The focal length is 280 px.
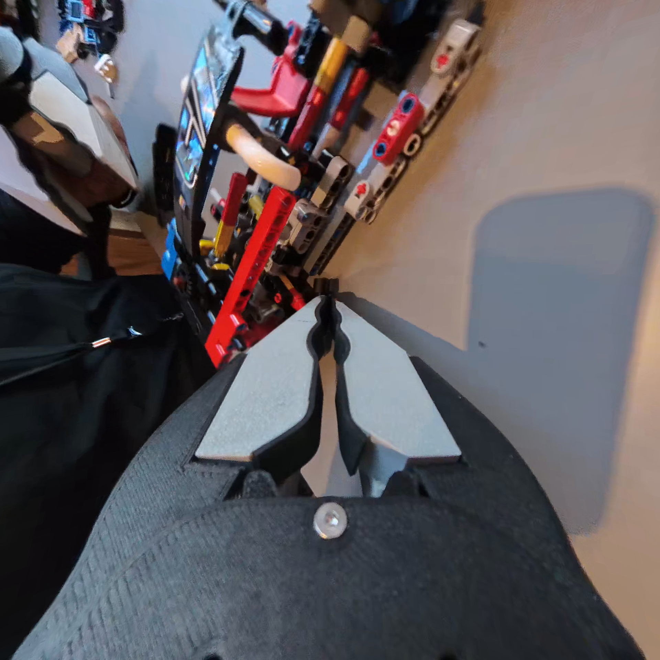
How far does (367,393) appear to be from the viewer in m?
0.08

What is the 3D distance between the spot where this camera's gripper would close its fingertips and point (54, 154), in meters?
0.27

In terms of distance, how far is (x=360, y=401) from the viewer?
79 millimetres

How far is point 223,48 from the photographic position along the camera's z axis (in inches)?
3.85

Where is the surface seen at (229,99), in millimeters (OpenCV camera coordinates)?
(-37, -85, 102)

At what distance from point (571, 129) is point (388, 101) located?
0.07 metres

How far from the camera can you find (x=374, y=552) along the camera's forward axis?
0.150 ft

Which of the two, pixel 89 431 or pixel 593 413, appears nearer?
pixel 593 413

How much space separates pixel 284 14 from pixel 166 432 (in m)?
0.22

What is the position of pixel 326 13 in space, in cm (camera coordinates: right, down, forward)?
(-0.1, -11.1, 9.7)

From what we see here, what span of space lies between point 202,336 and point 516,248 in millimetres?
157

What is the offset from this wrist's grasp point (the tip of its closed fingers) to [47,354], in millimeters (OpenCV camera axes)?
(-279, 38, 121)

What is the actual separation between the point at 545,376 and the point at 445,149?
97 millimetres

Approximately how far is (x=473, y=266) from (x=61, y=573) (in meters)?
0.40

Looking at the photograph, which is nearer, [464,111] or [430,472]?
[430,472]

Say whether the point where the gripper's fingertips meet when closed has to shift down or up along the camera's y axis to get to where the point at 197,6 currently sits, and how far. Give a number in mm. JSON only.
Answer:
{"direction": "up", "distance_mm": 229}

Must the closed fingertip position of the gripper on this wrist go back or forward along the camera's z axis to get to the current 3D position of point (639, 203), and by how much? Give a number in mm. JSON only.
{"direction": "back", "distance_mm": 71}

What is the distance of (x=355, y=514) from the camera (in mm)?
51

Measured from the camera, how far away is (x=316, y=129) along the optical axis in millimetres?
130

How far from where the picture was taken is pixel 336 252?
153mm

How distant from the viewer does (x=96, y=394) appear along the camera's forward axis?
27.4 centimetres

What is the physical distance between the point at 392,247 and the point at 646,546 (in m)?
0.14

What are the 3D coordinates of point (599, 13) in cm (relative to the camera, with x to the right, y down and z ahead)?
(8.1, -9.5, 8.3)

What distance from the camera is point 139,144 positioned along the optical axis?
30.1 cm

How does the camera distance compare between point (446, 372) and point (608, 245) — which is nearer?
point (608, 245)

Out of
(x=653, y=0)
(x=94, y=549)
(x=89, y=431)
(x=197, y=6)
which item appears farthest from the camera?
(x=89, y=431)

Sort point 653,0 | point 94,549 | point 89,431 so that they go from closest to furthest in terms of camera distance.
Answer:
point 94,549
point 653,0
point 89,431
